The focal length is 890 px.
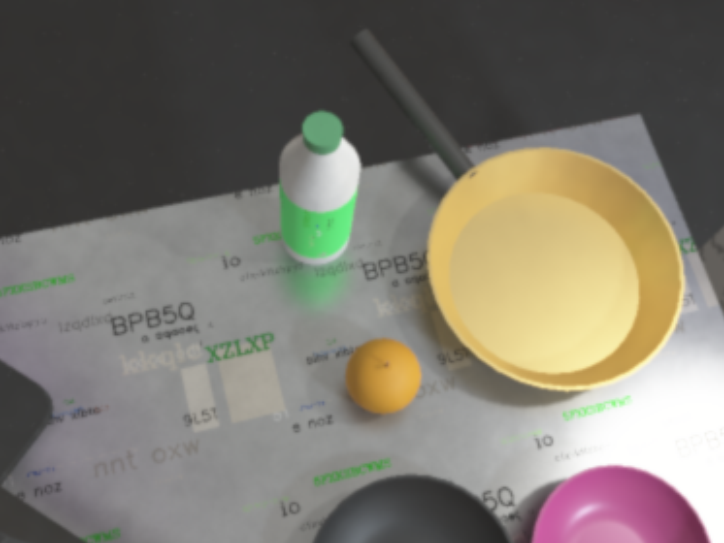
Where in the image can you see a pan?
[544, 255]

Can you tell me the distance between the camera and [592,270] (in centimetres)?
85.1

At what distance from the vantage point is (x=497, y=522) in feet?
2.37

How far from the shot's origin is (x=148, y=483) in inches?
29.34

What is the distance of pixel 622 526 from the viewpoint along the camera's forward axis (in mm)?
759

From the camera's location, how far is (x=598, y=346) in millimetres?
822

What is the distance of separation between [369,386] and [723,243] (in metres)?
0.91

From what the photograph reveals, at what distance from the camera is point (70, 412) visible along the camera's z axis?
763 millimetres

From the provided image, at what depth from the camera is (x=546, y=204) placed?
875 millimetres

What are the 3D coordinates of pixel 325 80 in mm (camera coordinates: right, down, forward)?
(-76, -398, 1875)

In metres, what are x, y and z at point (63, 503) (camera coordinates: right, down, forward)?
(-0.248, 0.193, 0.734)

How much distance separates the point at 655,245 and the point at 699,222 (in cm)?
107.0

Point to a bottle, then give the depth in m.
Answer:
(317,191), 0.708 m

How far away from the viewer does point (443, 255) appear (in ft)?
2.72
